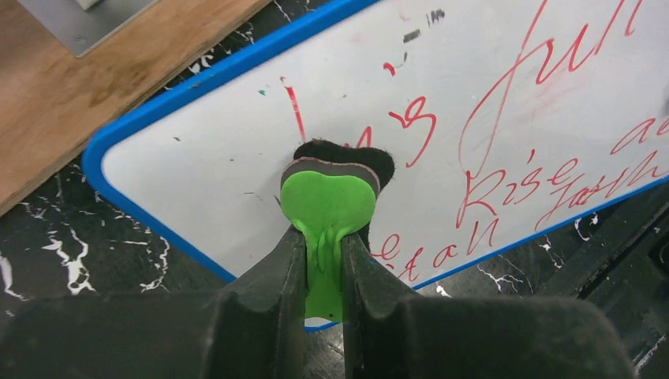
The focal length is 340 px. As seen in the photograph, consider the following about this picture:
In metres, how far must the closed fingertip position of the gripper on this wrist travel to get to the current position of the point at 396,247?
0.075

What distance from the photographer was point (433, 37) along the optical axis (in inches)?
4.85

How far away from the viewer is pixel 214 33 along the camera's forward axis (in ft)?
1.002

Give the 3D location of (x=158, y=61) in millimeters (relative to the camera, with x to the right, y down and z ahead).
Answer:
(-148, -113, 293)

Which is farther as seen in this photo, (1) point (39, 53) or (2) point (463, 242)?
(1) point (39, 53)

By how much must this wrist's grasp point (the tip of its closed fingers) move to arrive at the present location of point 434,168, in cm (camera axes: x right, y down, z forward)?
(5.6, -3.0, 2.3)

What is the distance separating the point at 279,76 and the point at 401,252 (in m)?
0.137

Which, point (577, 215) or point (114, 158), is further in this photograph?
point (577, 215)

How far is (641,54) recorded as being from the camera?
0.153 meters

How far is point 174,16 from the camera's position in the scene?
0.997 ft

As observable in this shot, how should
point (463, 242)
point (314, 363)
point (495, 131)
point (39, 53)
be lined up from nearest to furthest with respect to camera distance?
point (495, 131) → point (463, 242) → point (314, 363) → point (39, 53)

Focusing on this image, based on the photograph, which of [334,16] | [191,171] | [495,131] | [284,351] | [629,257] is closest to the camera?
[284,351]

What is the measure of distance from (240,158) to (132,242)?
18.7cm

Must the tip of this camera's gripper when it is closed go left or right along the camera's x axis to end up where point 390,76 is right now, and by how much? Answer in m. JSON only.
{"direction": "right", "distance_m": 0.026}

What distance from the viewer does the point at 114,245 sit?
26.8 cm

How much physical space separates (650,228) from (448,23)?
338 mm

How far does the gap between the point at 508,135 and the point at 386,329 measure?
0.151m

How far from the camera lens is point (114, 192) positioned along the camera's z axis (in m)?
0.130

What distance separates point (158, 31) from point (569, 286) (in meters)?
0.426

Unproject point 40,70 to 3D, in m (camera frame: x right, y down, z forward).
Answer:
(-0.240, -0.102, 0.280)

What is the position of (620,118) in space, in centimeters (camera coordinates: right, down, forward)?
(15.5, -3.9, 17.8)

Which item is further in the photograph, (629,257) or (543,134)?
(629,257)

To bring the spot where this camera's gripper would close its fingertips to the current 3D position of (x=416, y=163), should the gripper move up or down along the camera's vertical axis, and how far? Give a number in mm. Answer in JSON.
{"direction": "up", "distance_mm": 32}

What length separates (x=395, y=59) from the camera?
126 millimetres

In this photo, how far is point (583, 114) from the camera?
16.8 cm

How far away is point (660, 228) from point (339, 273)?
361mm

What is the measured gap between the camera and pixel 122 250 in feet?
0.877
